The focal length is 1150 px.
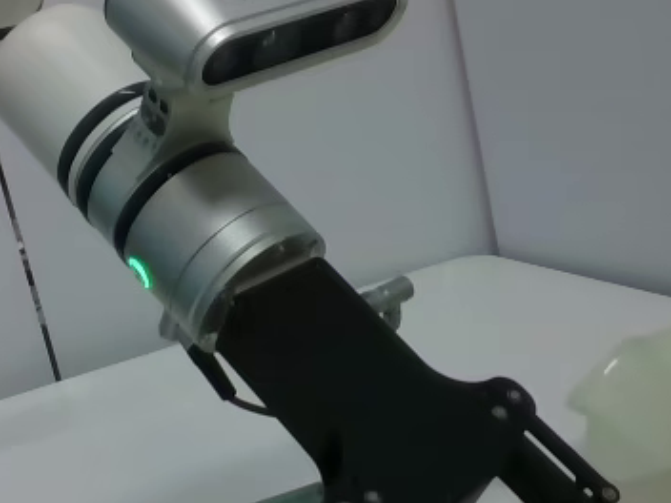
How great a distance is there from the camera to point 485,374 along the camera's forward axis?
67.8cm

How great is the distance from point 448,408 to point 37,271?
0.551 metres

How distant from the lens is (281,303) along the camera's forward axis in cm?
37.0

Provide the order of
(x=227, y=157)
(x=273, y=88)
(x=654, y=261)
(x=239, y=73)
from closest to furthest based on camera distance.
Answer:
(x=239, y=73) → (x=227, y=157) → (x=654, y=261) → (x=273, y=88)

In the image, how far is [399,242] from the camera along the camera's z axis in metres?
0.931

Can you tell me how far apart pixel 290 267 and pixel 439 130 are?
563 millimetres

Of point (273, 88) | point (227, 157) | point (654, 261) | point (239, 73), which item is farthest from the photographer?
point (273, 88)

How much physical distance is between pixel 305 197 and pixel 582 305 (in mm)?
240

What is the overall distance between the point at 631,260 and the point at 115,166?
0.489m

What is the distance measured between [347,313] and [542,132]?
1.675 ft

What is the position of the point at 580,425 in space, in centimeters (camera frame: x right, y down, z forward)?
(12.2, 8.7, 58.4)

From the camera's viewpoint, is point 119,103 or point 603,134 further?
point 603,134

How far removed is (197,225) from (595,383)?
203mm

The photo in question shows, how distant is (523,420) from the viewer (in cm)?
36.0

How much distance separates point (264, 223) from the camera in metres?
0.375

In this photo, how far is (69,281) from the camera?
848 millimetres

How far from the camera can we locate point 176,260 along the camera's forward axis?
37.4cm

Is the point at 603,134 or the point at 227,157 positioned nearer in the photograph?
the point at 227,157

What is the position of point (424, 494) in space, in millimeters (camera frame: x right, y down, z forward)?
(25, 69, 329)

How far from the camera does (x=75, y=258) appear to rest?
2.778ft

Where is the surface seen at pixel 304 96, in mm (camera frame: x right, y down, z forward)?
(-24, -118, 884)

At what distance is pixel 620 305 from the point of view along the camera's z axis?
29.63 inches

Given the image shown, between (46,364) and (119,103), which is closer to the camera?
(119,103)
